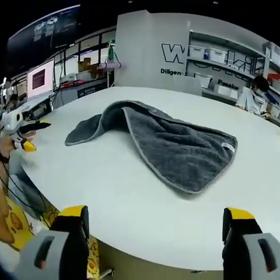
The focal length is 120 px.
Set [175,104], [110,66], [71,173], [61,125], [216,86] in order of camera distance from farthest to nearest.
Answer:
[110,66], [216,86], [175,104], [61,125], [71,173]

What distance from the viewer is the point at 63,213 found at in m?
0.07

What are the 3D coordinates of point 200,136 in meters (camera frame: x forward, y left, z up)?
(0.349, -0.186, 0.012)

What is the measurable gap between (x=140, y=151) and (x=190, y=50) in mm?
2330

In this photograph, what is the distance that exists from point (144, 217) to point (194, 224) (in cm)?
8.5

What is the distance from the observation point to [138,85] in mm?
2880

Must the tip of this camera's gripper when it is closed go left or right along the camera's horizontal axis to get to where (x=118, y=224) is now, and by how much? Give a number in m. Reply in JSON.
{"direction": "left", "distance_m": 0.067}

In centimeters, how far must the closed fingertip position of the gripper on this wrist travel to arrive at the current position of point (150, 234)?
8.8

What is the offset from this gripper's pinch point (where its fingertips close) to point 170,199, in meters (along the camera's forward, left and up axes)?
(0.082, -0.026, -0.046)

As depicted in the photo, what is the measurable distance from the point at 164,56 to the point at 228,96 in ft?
5.43

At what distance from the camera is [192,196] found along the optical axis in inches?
8.04

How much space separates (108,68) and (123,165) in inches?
102.01

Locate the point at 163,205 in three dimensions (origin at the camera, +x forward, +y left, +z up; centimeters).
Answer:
(19.4, -3.9, -11.7)

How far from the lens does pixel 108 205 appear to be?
19.5cm

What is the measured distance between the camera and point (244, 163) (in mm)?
266

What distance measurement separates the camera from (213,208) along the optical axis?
0.17 meters

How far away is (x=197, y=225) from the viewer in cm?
15.1

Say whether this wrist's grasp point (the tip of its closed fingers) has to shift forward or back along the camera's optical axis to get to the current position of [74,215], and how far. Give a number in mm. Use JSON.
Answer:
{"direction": "back", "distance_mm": 47}

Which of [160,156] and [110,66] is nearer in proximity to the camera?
[160,156]

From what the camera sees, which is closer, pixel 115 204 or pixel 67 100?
pixel 115 204

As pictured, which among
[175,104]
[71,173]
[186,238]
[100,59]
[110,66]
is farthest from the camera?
[100,59]

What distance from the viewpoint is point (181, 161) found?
0.890ft

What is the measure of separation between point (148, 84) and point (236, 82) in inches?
84.92

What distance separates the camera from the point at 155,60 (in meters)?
2.43

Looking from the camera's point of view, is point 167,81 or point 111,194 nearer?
point 111,194

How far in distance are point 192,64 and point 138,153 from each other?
280.2 centimetres

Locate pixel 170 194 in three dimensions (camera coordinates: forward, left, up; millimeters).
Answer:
(213, -56, -104)
